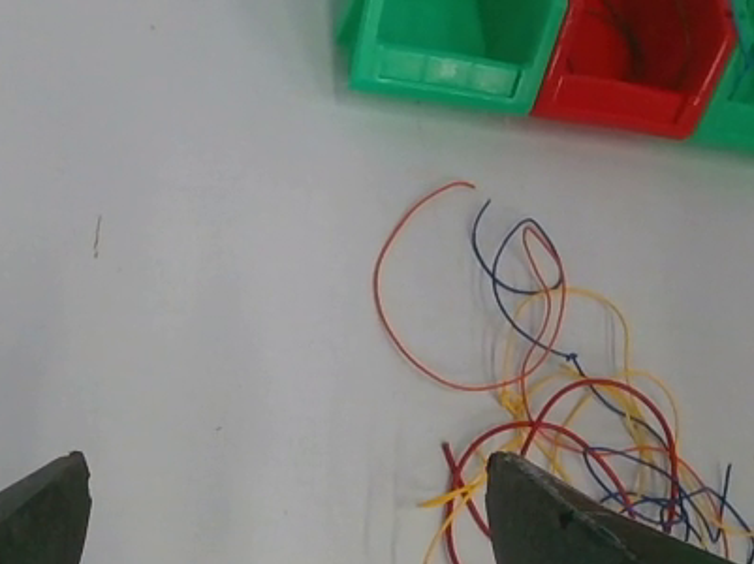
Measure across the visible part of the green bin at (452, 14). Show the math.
True size: about 13.0 cm
Edge pixels: (341, 19), (561, 19)
Apparent size = 561 - 341 = 220 px
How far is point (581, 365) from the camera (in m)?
0.453
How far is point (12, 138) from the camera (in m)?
0.403
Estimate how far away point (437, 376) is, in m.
0.426
